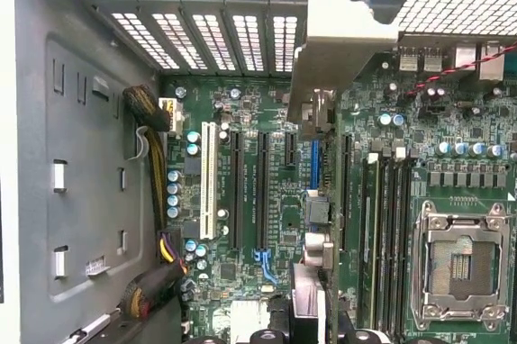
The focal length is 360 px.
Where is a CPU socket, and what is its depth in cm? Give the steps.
Position in the image: (459, 248)
Opposite edges: (459, 321), (461, 214)
Span in the image = sqrt((461 - 459)^2 + (321 - 214)^2) = 107 px
Physical span ≈ 8.3 cm
Distance from the camera = focal length * physical span / span in the image = 360 * 8.3 / 107 = 27.9 cm
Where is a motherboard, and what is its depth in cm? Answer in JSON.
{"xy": [433, 169], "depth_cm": 27.2}
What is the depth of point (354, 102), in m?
0.270
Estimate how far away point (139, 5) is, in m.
0.165
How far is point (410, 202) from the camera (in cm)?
27.3
